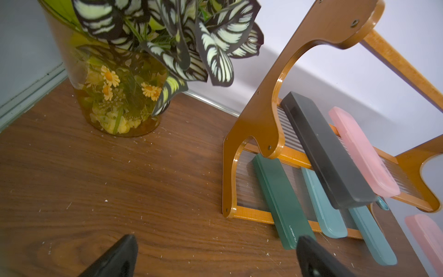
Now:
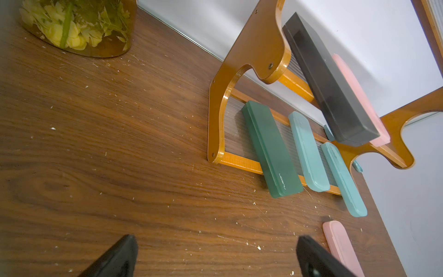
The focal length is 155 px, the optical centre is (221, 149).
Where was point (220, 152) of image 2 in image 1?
[233, 208]
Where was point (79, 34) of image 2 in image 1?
[126, 124]
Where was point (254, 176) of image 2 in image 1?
[267, 225]
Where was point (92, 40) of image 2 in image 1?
[134, 124]
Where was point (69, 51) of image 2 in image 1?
[118, 135]
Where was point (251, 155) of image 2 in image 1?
[263, 205]
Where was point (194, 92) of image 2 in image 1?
[210, 149]
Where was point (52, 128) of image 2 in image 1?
[106, 200]
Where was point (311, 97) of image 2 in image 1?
[309, 165]
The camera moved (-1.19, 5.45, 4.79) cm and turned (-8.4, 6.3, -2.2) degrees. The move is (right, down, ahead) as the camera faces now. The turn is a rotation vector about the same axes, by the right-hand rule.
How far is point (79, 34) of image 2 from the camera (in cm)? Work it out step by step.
Match in image 1: (126, 124)
Lens distortion: small, but non-square pixels can throw off triangulation
Depth by eye ≈ 20.9 cm
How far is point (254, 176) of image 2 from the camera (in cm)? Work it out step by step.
Match in image 1: (267, 225)
Lens distortion: small, but non-square pixels can throw off triangulation
Depth by eye ≈ 31.6 cm
